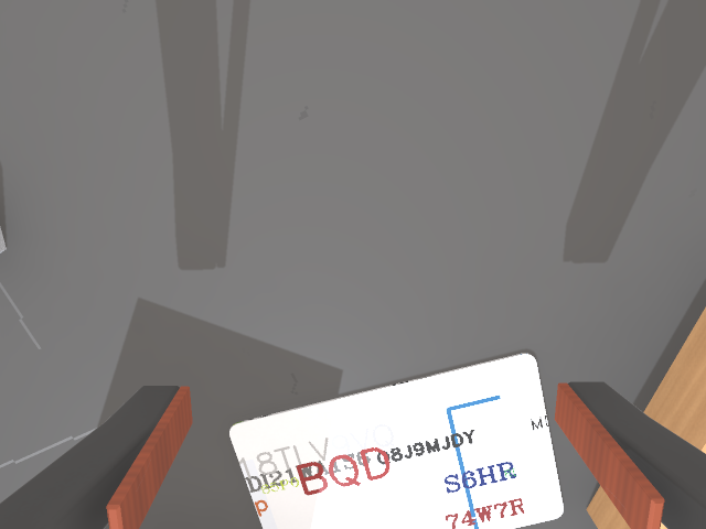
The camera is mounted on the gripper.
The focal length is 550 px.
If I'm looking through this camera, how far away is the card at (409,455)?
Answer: around 0.155 m
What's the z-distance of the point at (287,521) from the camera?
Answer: around 0.160 m
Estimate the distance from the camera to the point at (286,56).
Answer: around 0.128 m
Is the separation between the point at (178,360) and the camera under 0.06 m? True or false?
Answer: false
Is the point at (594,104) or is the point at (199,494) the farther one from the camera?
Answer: the point at (199,494)
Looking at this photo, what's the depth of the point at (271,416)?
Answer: around 0.151 m
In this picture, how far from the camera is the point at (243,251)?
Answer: around 0.140 m
